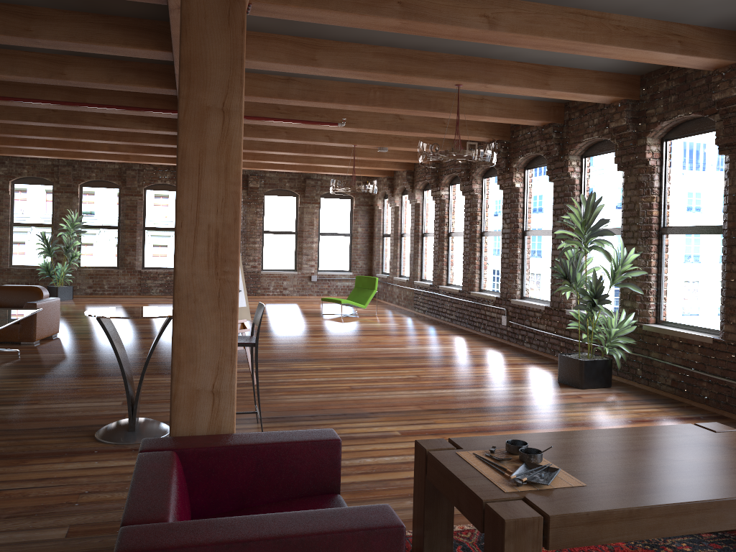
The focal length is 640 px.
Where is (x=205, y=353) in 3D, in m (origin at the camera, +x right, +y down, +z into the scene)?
(-0.74, 0.49, 2.90)

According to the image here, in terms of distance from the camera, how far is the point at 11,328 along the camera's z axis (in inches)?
333

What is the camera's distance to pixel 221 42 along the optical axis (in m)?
2.91

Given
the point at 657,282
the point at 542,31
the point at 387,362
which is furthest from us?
the point at 387,362

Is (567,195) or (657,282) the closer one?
(657,282)

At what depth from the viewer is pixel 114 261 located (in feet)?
51.5

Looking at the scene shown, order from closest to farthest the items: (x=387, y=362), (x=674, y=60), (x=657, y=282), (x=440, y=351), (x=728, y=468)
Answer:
1. (x=728, y=468)
2. (x=674, y=60)
3. (x=657, y=282)
4. (x=387, y=362)
5. (x=440, y=351)

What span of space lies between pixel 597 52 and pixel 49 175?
13.6m

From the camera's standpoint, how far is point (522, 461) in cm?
272

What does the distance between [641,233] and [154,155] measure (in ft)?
31.0

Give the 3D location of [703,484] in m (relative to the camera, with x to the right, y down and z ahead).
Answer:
(1.33, 0.95, 2.53)

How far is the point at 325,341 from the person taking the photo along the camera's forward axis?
954cm

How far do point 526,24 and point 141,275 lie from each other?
13.0m

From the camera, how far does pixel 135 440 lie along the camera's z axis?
454 cm

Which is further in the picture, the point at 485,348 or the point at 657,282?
the point at 485,348

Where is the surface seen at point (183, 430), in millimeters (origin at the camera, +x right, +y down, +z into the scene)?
(-834, 831, 2882)

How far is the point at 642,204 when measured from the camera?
6.95m

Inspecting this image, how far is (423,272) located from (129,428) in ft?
32.0

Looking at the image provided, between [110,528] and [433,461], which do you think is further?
[110,528]

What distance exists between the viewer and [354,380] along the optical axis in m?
6.84

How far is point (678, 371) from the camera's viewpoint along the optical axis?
635 centimetres

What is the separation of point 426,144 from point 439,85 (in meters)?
0.72

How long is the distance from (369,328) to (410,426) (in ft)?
19.3
